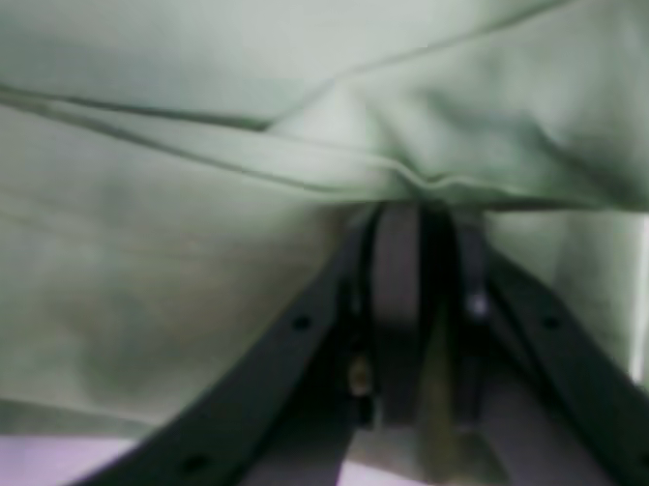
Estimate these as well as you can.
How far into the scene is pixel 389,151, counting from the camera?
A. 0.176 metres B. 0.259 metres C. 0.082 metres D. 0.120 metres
D. 0.120 metres
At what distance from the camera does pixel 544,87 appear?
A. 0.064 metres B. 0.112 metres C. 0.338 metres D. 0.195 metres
B. 0.112 metres
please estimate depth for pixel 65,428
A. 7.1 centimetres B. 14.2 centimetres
B. 14.2 centimetres
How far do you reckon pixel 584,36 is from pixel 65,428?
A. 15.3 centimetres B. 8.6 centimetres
A. 15.3 centimetres
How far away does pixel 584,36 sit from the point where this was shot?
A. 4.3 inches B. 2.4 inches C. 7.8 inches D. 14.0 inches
A. 4.3 inches
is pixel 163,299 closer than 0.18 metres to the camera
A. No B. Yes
B. Yes
